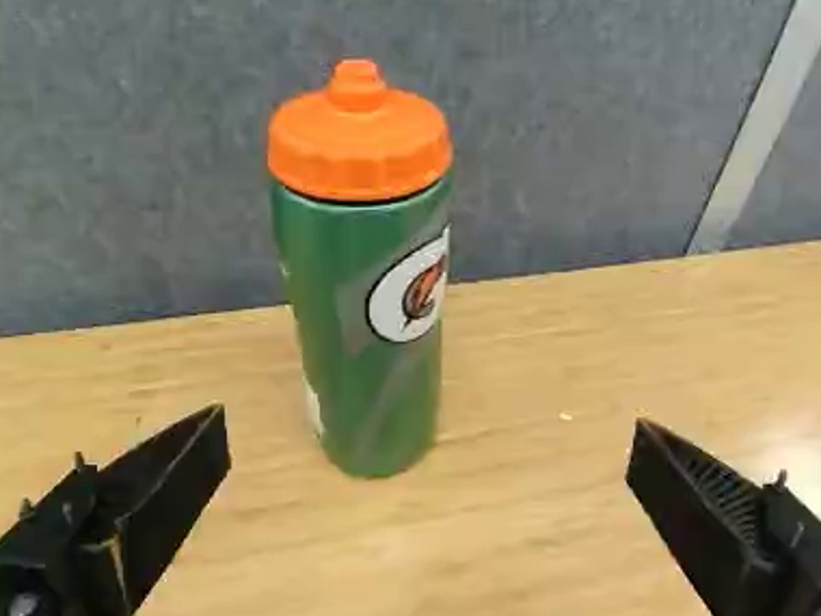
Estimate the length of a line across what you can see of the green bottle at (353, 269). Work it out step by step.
Physical size ≈ 6.8 cm
Edge pixels: (281, 269), (446, 269)
Apparent size = 446 - 281 = 165 px
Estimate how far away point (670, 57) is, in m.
0.374
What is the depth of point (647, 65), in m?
0.375
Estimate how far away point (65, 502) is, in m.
0.118
